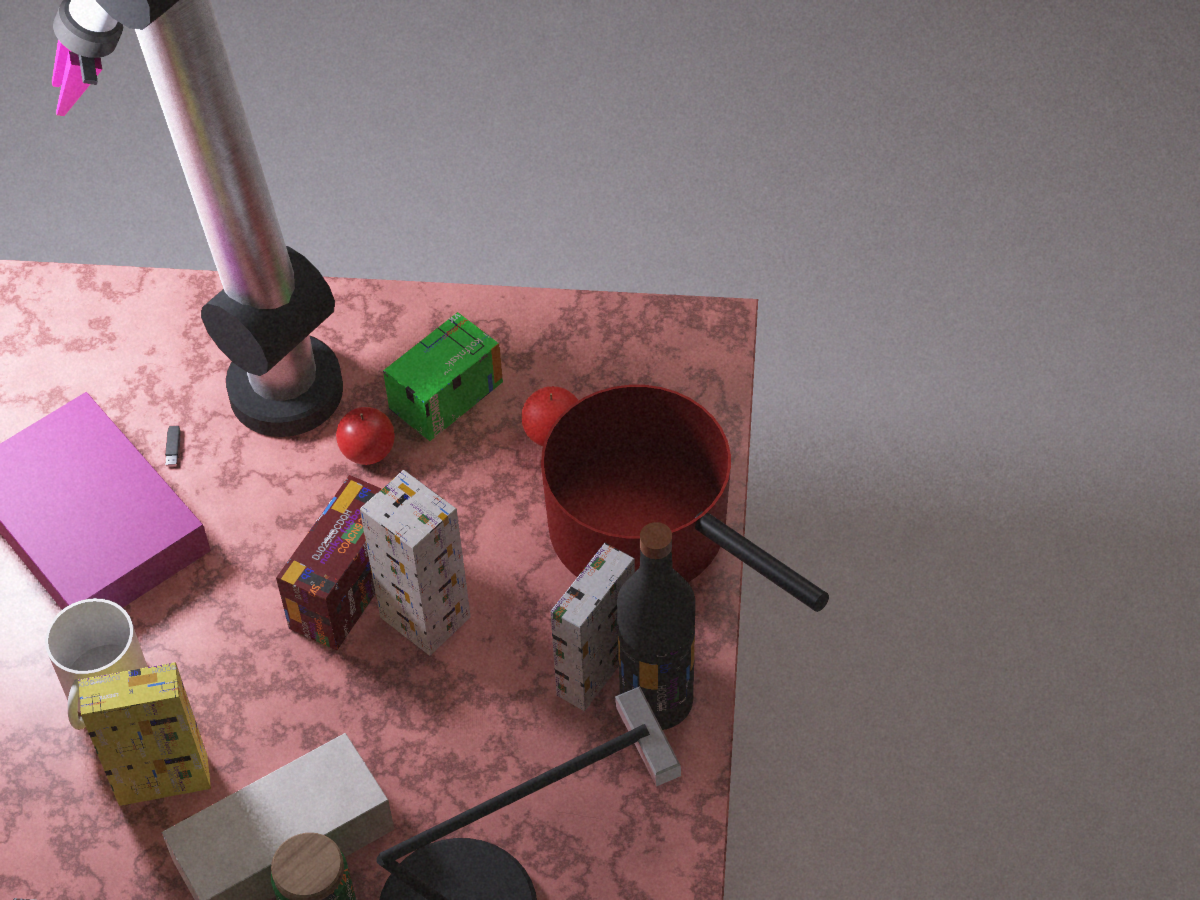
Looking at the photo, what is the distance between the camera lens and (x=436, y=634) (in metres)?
2.351

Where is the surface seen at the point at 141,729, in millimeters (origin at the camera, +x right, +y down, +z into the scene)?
(-440, 268, 2164)

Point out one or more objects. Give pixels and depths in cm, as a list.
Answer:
- pot [647,478]: 249.2 cm
- bottle [657,630]: 215.7 cm

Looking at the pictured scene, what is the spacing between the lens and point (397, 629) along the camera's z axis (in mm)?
2384

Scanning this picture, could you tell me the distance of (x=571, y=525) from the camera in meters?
2.341

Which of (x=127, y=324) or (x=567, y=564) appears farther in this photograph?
(x=127, y=324)

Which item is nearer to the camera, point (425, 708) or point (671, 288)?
point (425, 708)

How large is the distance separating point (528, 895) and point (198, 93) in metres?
0.839

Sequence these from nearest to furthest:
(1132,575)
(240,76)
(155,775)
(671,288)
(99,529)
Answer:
(155,775) < (99,529) < (1132,575) < (671,288) < (240,76)

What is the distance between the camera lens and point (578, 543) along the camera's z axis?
235.9 cm

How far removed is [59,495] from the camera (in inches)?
95.95

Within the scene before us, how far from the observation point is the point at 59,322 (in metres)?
2.647

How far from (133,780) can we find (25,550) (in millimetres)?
310

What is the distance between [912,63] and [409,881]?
7.107 ft

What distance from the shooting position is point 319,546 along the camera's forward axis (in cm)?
233.1

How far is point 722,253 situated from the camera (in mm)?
3593

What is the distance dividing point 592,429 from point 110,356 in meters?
0.586

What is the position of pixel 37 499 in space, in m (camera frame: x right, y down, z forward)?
(-0.607, 0.053, 2.435)
